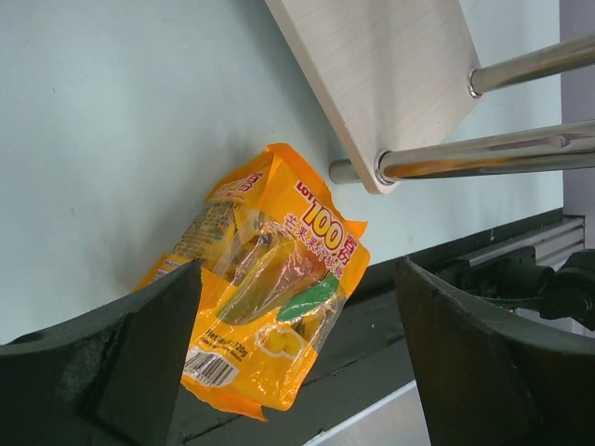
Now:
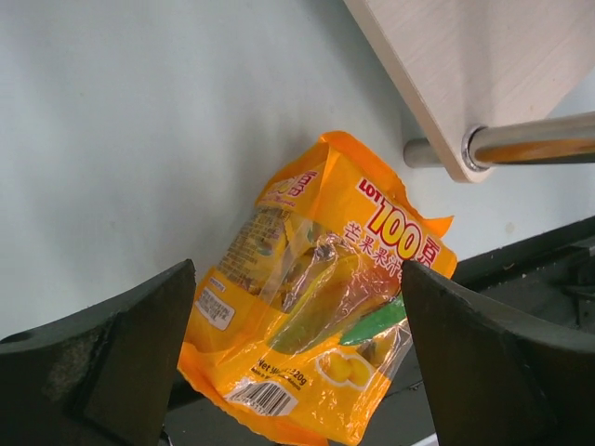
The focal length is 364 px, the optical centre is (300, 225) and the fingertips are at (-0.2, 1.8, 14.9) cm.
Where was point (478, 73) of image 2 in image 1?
[386, 111]
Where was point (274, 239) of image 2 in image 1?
[225, 226]
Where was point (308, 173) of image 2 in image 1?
[255, 174]
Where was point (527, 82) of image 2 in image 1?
[420, 121]
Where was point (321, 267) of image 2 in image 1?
[265, 249]
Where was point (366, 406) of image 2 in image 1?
[297, 374]
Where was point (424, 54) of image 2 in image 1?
[347, 91]
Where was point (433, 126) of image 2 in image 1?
[353, 146]
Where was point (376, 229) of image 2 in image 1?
[309, 222]
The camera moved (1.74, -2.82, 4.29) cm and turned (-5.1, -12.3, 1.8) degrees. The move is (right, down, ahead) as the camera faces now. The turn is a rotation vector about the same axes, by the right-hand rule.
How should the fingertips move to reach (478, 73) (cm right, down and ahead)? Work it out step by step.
Match in image 1: (386, 111)
Lens distortion: small
With the camera's turn undone = (386, 111) rotated by (5.1, 12.3, -1.8) degrees = (474, 59)
Disparity in y = 59 − 73 = -14 px
Pixels from centre = 59 − 225 = -166 px
Depth = (focal length × move down − pixels from centre × move ahead) / disparity = (364 × (-2.82) − (-166) × 4.29) / (-14) = (-1026.48 − (-712.14)) / (-14) = -314.34 / (-14) = 22.5 cm
Right of the camera ≈ 11.1 cm
Down from the camera ≈ -9.5 cm
Offset = (right, down, depth) − fingertips = (11.1, -9.5, 22.5) − (-0.2, 1.8, 14.9) = (11.3, -11.3, 7.6) cm
Would closing now pinch that exact spot? no
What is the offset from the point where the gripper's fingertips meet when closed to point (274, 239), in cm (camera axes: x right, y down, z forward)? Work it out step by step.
Match in image 1: (225, 226)
Lens distortion: small
With the camera's turn undone = (225, 226) rotated by (5.1, 12.3, -1.8) degrees = (304, 195)
Disparity in y = 195 − 239 = -44 px
Pixels from centre = 195 − 225 = -30 px
Depth = (focal length × move down − pixels from centre × move ahead) / disparity = (364 × (-2.82) − (-30) × 4.29) / (-44) = (-1026.48 − (-128.7)) / (-44) = -897.78 / (-44) = 20.4 cm
Right of the camera = (x − centre x) × depth / focal length = (274 − 300) × 20.4 / 364 = -1.5 cm
Down from the camera = (y − centre y) × depth / focal length = (239 − 225) × 20.4 / 364 = 0.8 cm
Offset = (right, down, depth) − fingertips = (-1.5, 0.8, 20.4) − (-0.2, 1.8, 14.9) = (-1.3, -1.0, 5.5) cm
Would closing now pinch that exact spot? no
